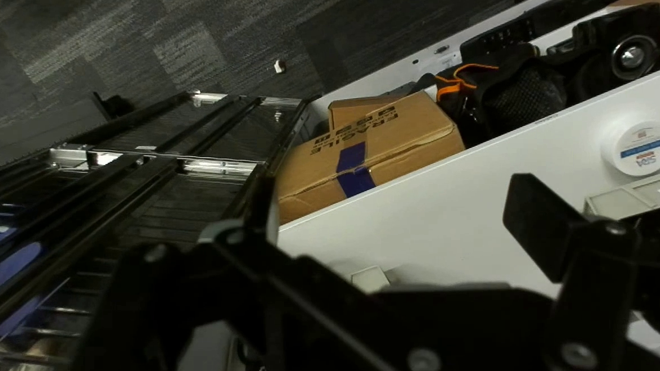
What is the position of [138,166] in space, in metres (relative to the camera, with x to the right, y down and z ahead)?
(-0.344, -0.034, 0.743)

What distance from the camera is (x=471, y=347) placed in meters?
0.078

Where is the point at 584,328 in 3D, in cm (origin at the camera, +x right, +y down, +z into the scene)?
(4.5, 2.5, 7.4)

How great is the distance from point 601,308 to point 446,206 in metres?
0.475

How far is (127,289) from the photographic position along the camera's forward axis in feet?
0.302

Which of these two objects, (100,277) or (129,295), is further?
(100,277)

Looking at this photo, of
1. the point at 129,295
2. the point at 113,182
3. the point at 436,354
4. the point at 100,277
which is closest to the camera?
the point at 436,354

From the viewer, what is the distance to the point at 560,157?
50.5 cm

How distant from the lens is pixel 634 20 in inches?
26.46

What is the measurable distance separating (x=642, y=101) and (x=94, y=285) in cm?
64.0

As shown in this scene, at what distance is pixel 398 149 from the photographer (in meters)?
0.644

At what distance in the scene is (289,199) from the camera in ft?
2.188

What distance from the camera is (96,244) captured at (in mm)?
509

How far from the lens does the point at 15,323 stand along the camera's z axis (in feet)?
1.254

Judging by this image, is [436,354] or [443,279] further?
[443,279]

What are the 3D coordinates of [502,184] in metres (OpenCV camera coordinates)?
(0.218, -0.002, 0.525)

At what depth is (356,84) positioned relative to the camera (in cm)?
132.2

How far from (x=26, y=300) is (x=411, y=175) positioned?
1.450ft

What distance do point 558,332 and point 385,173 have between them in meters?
0.569

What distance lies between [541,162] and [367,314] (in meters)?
0.504

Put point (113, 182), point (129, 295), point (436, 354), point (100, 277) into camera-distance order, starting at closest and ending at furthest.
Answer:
point (436, 354), point (129, 295), point (100, 277), point (113, 182)

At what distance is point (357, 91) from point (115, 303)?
4.198 ft
